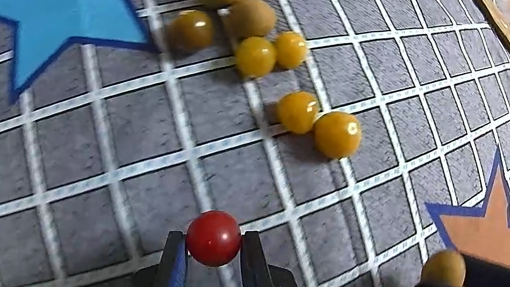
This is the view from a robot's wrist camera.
true width of the red cherry tomato @ column 213, row 237 (m): 0.019
nearest to cam (the red cherry tomato @ column 213, row 237|the grey grid-patterned cloth @ column 114, row 133): red cherry tomato
the blue star @ column 71, row 4 distance from viewpoint (m): 0.166
